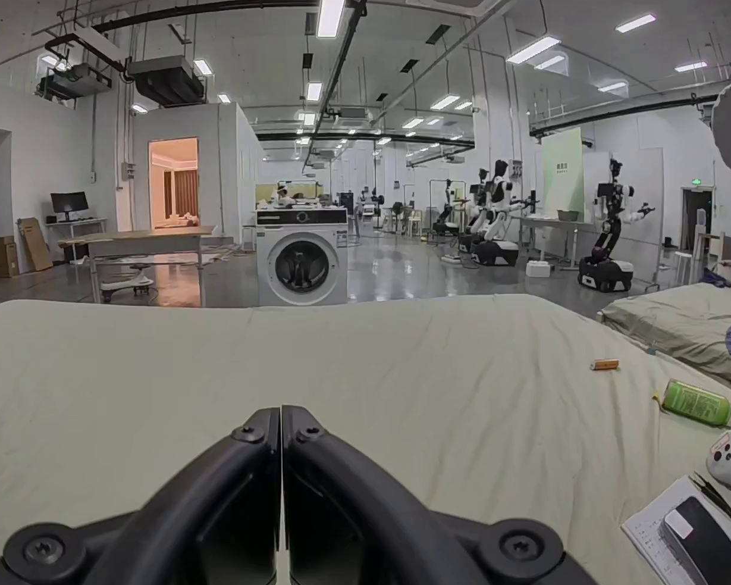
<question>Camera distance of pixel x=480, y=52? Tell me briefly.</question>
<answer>From where the picture was taken, pixel x=480, y=52 is about 5.93 metres away.</answer>
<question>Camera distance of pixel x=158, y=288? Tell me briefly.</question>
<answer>From where the picture was taken, pixel x=158, y=288 is about 3.32 metres away.</answer>
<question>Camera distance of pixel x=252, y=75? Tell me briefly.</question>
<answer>From where the picture was taken, pixel x=252, y=75 is about 7.67 metres away.</answer>
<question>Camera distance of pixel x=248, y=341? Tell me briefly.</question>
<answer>From where the picture was taken, pixel x=248, y=341 is about 0.73 metres away.</answer>
